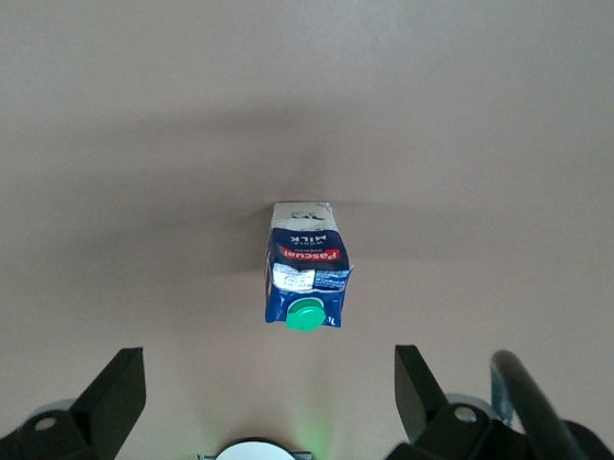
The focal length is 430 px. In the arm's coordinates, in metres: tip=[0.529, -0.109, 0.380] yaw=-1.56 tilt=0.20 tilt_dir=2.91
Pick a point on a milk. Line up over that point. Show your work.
Milk: pixel (306, 275)
Spot straight below the gripper: (300, 151)
Offset right in the image ≈ 0.010 m
Offset up in the image ≈ -0.067 m
Image right, in the arm's axes = (cos(yaw), sin(yaw)) = (cos(-1.56), sin(-1.56)) = (0.011, -1.000)
Image up, in the arm's axes = (-sin(yaw), cos(yaw)) = (1.000, 0.011)
Move = offset right * image right + offset up * image up = 0.010 * (0.011, -1.000) + (-0.067) * (1.000, 0.011) = (-0.067, -0.011) m
Target = tip + move = (0.529, -0.109) + (-0.067, -0.011) = (0.462, -0.120) m
Length of the move = sqrt((-0.067)^2 + (-0.011)^2) = 0.068 m
Already lined up (within 0.02 m)? 0.068 >= 0.02, so no
